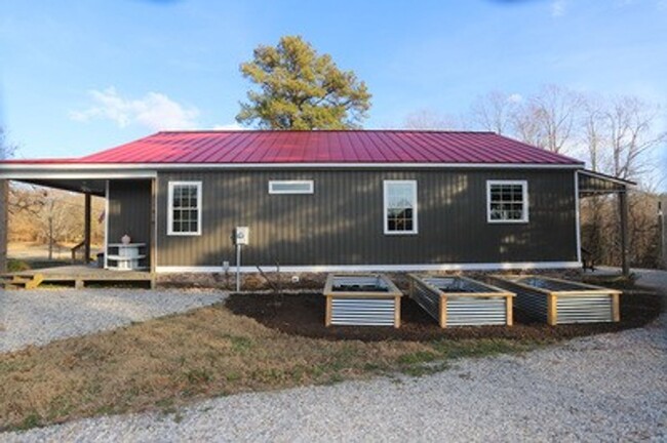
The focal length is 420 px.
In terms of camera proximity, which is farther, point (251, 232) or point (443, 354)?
point (251, 232)

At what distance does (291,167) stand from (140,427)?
7.84 metres

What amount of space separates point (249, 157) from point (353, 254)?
145 inches

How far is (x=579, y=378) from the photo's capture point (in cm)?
440

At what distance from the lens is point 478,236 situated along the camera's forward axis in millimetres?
10867

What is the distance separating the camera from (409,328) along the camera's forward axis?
6438 mm

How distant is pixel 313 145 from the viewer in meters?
12.7

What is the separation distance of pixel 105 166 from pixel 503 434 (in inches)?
406

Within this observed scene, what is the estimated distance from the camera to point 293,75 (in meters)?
25.7

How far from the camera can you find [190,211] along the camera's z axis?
1063 cm

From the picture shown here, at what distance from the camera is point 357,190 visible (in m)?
10.7

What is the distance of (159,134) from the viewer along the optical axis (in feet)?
47.5

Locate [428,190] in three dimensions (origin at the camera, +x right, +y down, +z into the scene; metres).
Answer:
(2.45, -0.81, 10.82)

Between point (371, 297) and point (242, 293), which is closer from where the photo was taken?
point (371, 297)

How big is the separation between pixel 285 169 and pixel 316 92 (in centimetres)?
1572

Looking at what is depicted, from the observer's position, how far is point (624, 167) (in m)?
24.8

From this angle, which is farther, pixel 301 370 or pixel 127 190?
pixel 127 190

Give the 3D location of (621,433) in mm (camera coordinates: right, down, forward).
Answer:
(2167, 1595, 3162)

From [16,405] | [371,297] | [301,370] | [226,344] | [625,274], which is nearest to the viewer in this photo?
[16,405]

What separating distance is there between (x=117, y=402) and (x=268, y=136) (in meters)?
11.4

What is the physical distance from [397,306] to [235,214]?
18.1 feet

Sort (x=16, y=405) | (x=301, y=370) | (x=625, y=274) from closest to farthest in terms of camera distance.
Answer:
1. (x=16, y=405)
2. (x=301, y=370)
3. (x=625, y=274)

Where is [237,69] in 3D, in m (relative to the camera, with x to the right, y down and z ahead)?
(-5.89, -9.35, 25.78)
